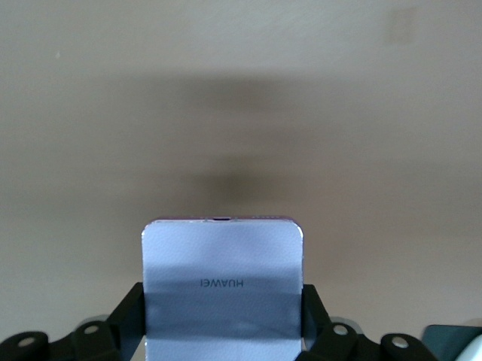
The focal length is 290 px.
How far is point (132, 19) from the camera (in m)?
0.26
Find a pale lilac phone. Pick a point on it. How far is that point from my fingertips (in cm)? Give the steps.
Where the fingertips would meet: at (225, 293), depth ≈ 16.4 cm
Pale lilac phone: at (223, 276), depth ≈ 12.8 cm
Ahead = object depth - fingertip depth = 12.8 - 16.4 = -3.6 cm
Right of the fingertips ≈ 0.2 cm
Down from the fingertips ≈ -2.1 cm
Distance = sqrt(ahead^2 + right^2 + down^2) = sqrt((-3.6)^2 + 0.2^2 + (-2.1)^2) = 4.2 cm
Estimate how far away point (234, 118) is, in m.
0.30
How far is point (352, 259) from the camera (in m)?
0.37
